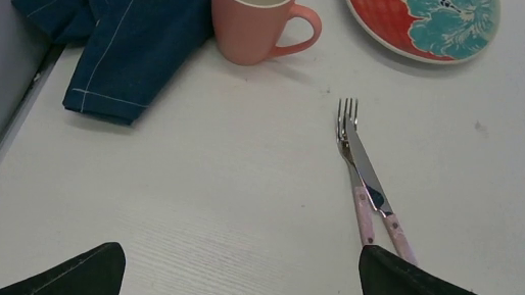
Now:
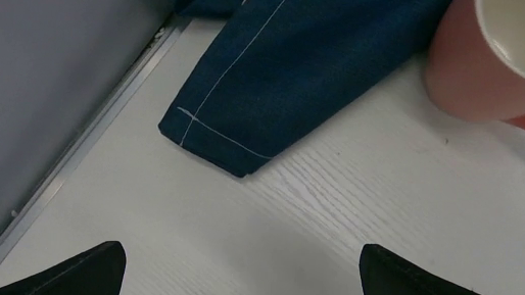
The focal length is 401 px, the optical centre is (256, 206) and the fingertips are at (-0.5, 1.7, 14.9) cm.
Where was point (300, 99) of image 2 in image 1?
[150, 66]
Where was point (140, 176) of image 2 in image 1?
[56, 150]
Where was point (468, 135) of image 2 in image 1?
[257, 73]
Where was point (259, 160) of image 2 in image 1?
[138, 108]
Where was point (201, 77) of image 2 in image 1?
[83, 68]
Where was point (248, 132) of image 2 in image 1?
[124, 90]
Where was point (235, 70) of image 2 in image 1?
[105, 59]
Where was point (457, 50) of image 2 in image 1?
[222, 15]
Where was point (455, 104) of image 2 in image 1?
[238, 52]
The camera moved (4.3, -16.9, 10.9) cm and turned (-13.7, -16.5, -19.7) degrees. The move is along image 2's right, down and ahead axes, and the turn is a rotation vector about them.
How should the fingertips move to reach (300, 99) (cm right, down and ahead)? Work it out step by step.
In image 1: (150, 66)
Lens distortion: small
Without the rotation = (150, 66) rotated by (13.7, 16.5, 19.7) degrees = (337, -60)
Shift in y = -60 - 99 = -159 px
Pixels from centre = -60 - 206 = -266 px
Depth = (focal length · move down - pixels from centre · move ahead) / shift = (401 · (-16.9) - (-266) · 10.9) / (-159) = (-6776.9 - (-2899.4)) / (-159) = -3877.5 / (-159) = 24.4 cm
Right of the camera = (x - centre x) · depth / focal length = (300 - 256) · 24.4 / 401 = 2.7 cm
Down from the camera = (y - centre y) · depth / focal length = (99 - 206) · 24.4 / 401 = -6.5 cm
Offset = (right, down, depth) - fingertips = (2.7, -6.5, 24.4) - (-0.5, 1.7, 14.9) = (3.2, -8.2, 9.5) cm
Would closing now pinch that exact spot? no
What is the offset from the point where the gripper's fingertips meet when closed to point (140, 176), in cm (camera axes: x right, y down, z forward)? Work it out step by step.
In image 1: (56, 150)
Lens distortion: small
Without the rotation = (56, 150) rotated by (13.7, 16.5, 19.7) degrees = (219, 12)
Shift in y = 12 - 176 = -164 px
Pixels from centre = 12 - 206 = -194 px
Depth = (focal length · move down - pixels from centre · move ahead) / shift = (401 · (-16.9) - (-194) · 10.9) / (-164) = (-6776.9 - (-2114.6)) / (-164) = -4662.3 / (-164) = 28.4 cm
Right of the camera = (x - centre x) · depth / focal length = (140 - 256) · 28.4 / 401 = -8.2 cm
Down from the camera = (y - centre y) · depth / focal length = (176 - 206) · 28.4 / 401 = -2.1 cm
Offset = (right, down, depth) - fingertips = (-8.2, -2.1, 28.4) - (-0.5, 1.7, 14.9) = (-7.7, -3.8, 13.5) cm
Would closing now pinch that exact spot? no
